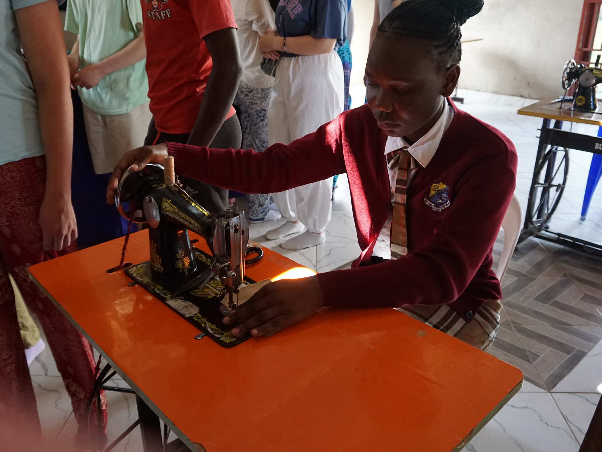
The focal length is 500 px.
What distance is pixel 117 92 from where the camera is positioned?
2.13 meters

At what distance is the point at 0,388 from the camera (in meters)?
1.31

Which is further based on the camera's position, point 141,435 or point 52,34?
point 141,435

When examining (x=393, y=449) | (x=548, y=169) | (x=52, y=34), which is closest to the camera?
(x=393, y=449)

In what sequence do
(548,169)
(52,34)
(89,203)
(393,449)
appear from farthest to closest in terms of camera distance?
(548,169) → (89,203) → (52,34) → (393,449)

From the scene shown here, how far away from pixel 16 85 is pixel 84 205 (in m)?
1.57

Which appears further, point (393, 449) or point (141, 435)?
point (141, 435)

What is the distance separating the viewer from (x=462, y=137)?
1.08 metres

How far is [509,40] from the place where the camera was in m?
7.35

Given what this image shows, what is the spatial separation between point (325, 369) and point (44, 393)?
1.45 metres

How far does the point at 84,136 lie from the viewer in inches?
95.3

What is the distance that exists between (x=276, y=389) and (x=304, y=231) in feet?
7.40

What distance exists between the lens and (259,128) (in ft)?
9.74

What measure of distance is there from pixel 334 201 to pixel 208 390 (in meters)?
3.02

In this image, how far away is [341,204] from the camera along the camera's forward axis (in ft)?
12.0

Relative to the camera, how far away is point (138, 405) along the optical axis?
1.16 metres

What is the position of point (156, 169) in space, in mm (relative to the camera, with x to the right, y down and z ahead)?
(-320, -126, 1090)

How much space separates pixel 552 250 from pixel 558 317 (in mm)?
781

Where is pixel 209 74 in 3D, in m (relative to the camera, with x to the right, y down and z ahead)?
(-0.29, -0.48, 1.55)

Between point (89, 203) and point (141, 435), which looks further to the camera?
point (89, 203)

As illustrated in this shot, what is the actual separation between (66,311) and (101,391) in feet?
2.11

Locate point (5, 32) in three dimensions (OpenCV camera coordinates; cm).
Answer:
(-65, -42, 106)

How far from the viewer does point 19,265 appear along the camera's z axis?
1237mm
